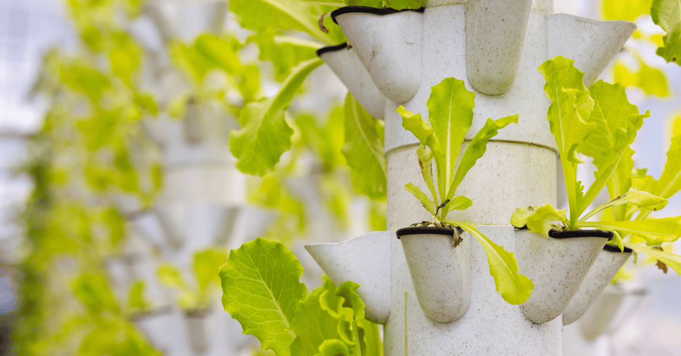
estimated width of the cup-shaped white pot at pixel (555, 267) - 10.1 cm.
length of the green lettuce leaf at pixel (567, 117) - 16.1 cm.
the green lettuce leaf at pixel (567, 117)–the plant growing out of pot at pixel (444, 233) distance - 16.1 cm.
